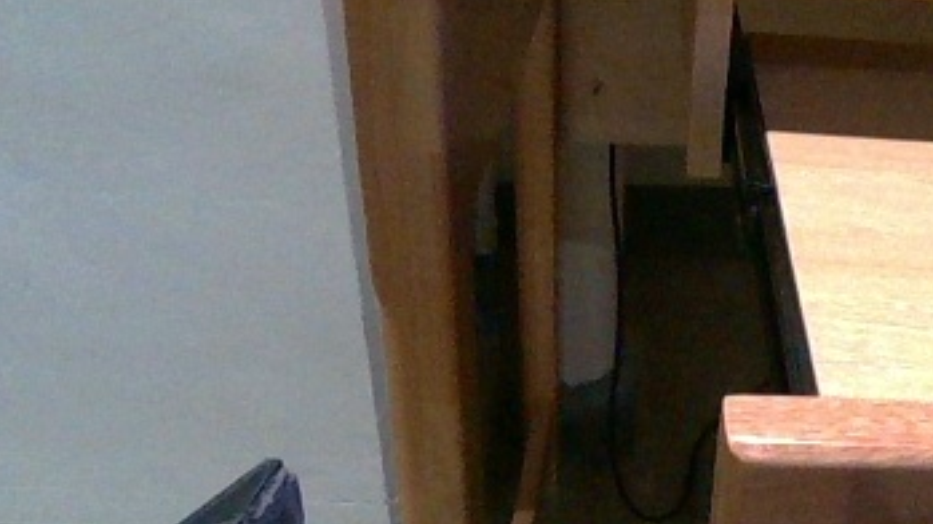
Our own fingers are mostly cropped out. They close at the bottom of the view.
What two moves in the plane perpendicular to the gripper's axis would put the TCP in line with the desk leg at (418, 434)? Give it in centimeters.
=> To line the gripper up with the desk leg at (418, 434) in its own frame, it should move 10.7 cm to the left and 24.3 cm down.
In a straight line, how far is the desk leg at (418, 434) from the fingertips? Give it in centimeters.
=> The desk leg at (418, 434) sits 41.9 cm from the gripper's fingertips.
